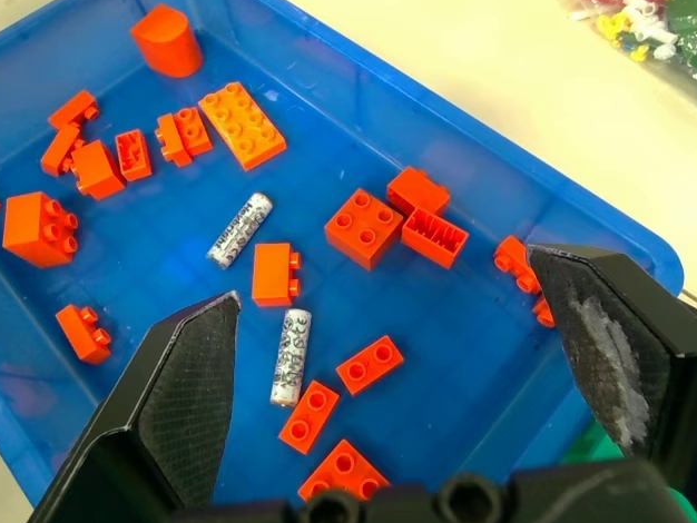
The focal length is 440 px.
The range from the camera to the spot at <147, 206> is 25.6 cm.
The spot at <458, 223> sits 24.7 cm from the camera.
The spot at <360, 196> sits 23.8 cm from the camera.
